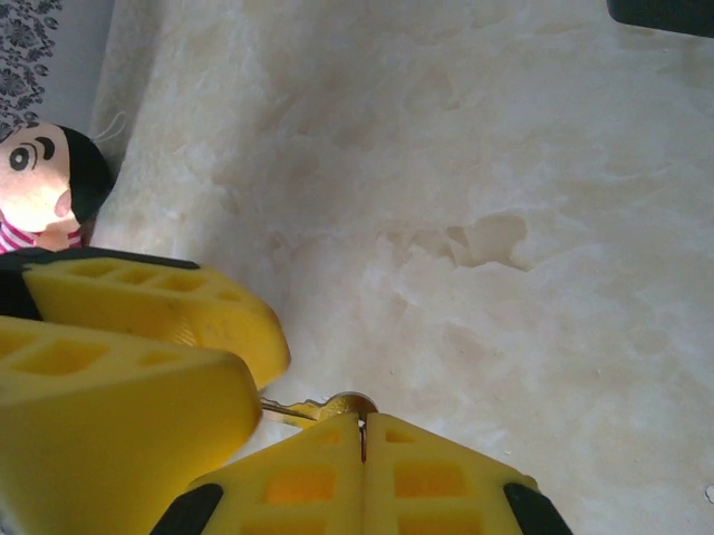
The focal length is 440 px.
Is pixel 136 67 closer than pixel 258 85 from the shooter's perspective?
No

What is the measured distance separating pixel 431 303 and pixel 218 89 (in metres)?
0.272

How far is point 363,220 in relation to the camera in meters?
0.259

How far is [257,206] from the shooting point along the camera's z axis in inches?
12.53

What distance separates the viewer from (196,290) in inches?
4.18

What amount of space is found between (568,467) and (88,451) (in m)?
0.180

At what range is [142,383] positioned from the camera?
6.7 cm

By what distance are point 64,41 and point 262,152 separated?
1.412 ft

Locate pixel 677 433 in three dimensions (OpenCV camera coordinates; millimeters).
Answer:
(118, 59, 160)

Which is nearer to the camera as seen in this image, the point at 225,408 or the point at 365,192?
the point at 225,408

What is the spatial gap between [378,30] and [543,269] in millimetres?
181

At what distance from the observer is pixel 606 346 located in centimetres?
17.7

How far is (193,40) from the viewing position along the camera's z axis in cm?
40.5

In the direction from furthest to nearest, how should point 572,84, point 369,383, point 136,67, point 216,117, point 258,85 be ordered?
point 136,67
point 216,117
point 258,85
point 369,383
point 572,84

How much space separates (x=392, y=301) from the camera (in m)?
0.240

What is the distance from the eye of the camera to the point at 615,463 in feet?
0.558

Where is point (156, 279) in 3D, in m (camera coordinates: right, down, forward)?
(-0.050, 0.002, 0.110)
